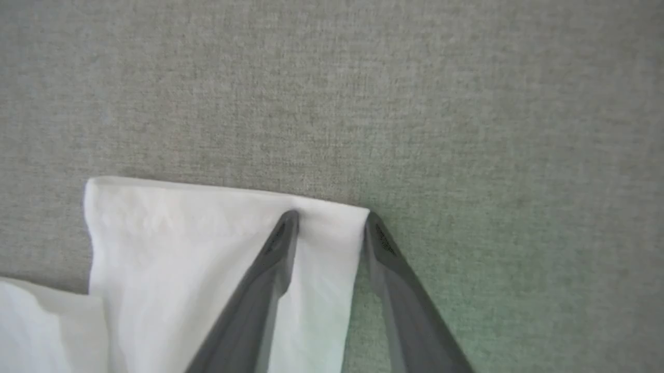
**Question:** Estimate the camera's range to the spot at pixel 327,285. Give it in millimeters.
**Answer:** Depth: 97 mm.

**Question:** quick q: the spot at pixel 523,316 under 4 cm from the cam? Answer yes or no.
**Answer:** no

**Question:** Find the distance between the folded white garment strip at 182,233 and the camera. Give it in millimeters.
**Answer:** Approximately 98 mm.

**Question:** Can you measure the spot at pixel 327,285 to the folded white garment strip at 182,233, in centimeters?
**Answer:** About 6 cm.

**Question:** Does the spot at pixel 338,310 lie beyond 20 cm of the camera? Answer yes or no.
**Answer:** no

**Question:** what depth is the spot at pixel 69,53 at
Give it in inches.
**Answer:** Its depth is about 4 in.

